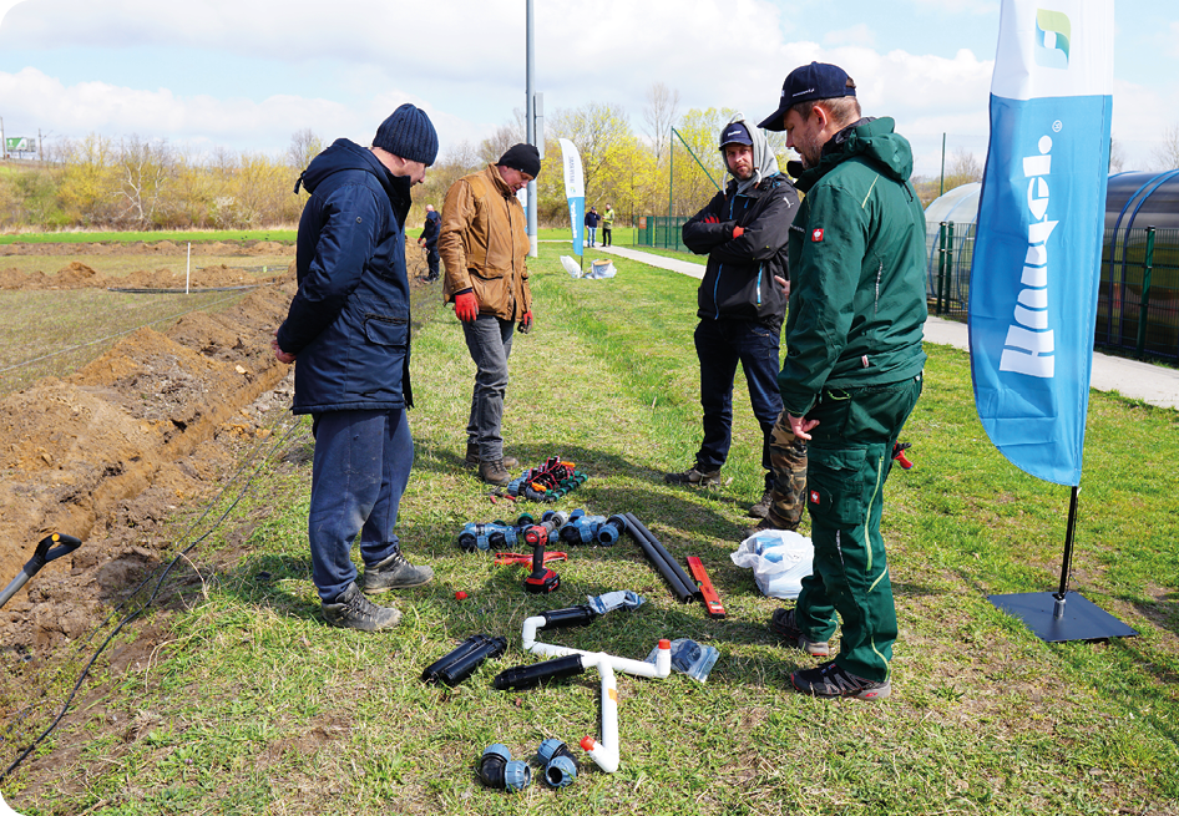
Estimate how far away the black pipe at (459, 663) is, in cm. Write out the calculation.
Endpoints: (432, 682), (501, 636)
Physical size ≈ 34.2 cm
Size in pixels = √((501 - 432)² + (682 - 636)²) = 83 px
Focal length ≈ 790 px
Depth = focal length · physical size / size in pixels = 790 · 34.2 / 83 = 325.5 cm
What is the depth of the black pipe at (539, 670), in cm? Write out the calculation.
Endpoints: (493, 685), (584, 666)
Physical size ≈ 37.3 cm
Size in pixels = √((584 - 493)² + (685 - 666)²) = 93 px
Depth = focal length · physical size / size in pixels = 790 · 37.3 / 93 = 316.8 cm
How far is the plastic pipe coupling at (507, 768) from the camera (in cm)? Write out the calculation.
Endpoints: (478, 772), (531, 772)
Physical size ≈ 17.8 cm
Size in pixels = 531 - 478 = 53 px
Depth = focal length · physical size / size in pixels = 790 · 17.8 / 53 = 265.3 cm
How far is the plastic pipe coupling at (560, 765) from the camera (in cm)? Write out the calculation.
Endpoints: (555, 738), (555, 787)
Physical size ≈ 16.6 cm
Size in pixels = 787 - 738 = 49 px
Depth = focal length · physical size / size in pixels = 790 · 16.6 / 49 = 267.6 cm
